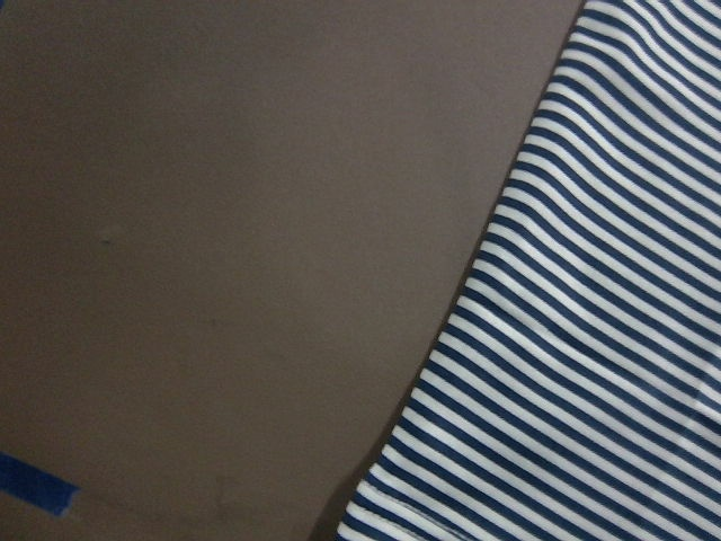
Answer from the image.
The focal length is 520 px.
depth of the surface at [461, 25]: 175 millimeters.
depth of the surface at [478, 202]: 171 millimeters.
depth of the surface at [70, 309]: 163 millimeters.
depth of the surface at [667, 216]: 176 millimeters.
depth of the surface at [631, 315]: 173 millimeters.
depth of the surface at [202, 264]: 165 millimeters.
